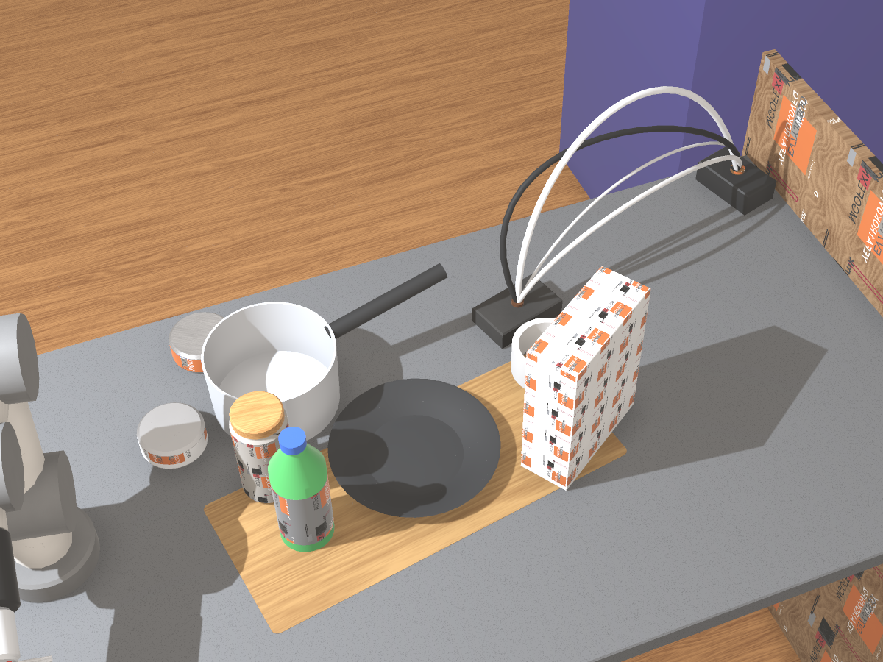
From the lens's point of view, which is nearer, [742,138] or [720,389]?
[720,389]

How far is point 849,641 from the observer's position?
2.148m

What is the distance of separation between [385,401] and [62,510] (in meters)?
0.442

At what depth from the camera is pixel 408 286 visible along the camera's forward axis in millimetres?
1677

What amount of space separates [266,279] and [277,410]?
153.6 centimetres

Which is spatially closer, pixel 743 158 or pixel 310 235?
pixel 743 158

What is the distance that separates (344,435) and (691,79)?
122.0 centimetres

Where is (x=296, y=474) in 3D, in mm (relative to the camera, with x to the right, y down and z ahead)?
(-162, 159, 1445)

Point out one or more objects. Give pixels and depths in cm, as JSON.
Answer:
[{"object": "can", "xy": [172, 435], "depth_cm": 162.2}, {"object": "pot", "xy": [290, 354], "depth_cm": 174.9}]

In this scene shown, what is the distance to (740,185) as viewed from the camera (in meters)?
1.909

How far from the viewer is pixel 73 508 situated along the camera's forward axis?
147.7cm

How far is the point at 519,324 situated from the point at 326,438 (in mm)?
305

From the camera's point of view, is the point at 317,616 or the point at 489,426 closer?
the point at 317,616

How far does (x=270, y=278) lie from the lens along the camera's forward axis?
9.890 feet

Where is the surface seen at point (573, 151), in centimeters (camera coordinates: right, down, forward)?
(16.7, -22.6, 164.1)

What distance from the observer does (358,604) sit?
59.00 inches

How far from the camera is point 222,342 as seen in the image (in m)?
1.688

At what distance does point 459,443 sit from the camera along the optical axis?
5.397 ft
